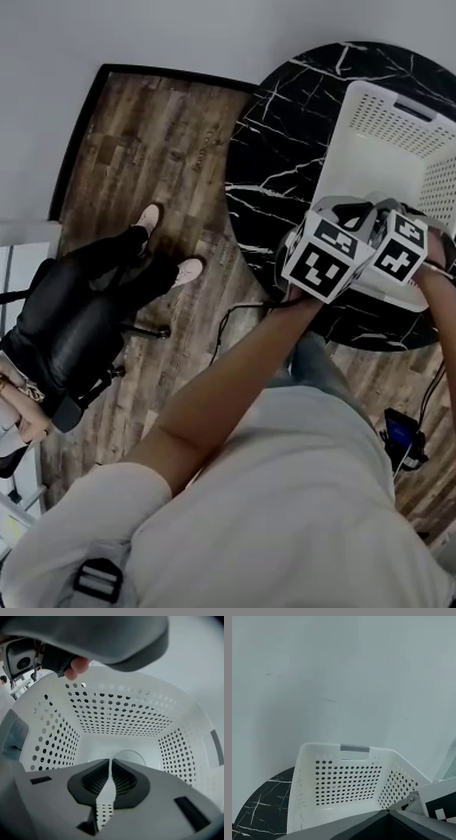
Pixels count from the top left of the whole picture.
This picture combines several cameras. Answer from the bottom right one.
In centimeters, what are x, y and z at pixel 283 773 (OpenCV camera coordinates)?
(-25.3, 16.7, 45.0)

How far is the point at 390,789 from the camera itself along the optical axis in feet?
0.975

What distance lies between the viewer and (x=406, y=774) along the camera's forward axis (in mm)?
250

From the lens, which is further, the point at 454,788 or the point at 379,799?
the point at 379,799

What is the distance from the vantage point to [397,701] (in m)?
0.596

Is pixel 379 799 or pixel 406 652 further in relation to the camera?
pixel 406 652

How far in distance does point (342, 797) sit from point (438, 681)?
34.09 inches

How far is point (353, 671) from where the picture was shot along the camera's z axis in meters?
0.530

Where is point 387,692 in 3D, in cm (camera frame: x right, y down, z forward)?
(21.7, -19.4, 57.6)

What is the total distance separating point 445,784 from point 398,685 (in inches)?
24.57

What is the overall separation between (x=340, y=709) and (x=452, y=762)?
1.070 metres

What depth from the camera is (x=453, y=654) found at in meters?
0.528

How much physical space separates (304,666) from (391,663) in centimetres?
40.0

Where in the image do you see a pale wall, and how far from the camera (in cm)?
(334, 656), 50.1 cm

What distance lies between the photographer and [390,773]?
1.034 ft

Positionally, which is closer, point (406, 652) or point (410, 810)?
point (410, 810)

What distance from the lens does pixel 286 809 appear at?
11.96 inches

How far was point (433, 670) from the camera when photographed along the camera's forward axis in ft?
1.831
